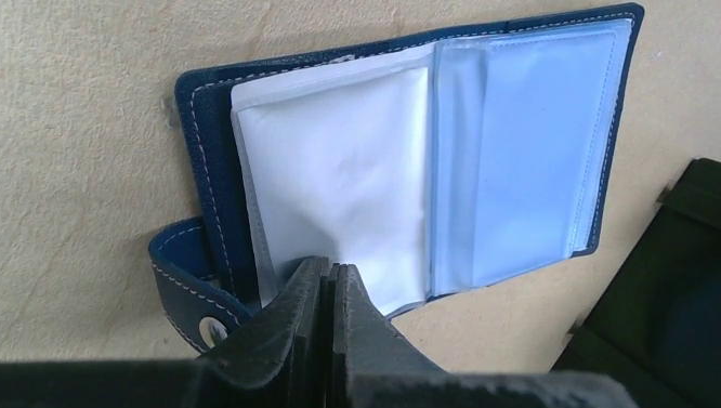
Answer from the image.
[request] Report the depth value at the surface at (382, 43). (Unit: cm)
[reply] 13.1 centimetres
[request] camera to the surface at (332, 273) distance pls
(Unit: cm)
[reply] 13.0 centimetres
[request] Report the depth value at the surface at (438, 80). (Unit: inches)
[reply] 5.6 inches
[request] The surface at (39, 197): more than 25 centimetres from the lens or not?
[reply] No
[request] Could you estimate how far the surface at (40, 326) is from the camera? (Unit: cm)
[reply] 12.2 centimetres
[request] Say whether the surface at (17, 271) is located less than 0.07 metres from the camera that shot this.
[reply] No
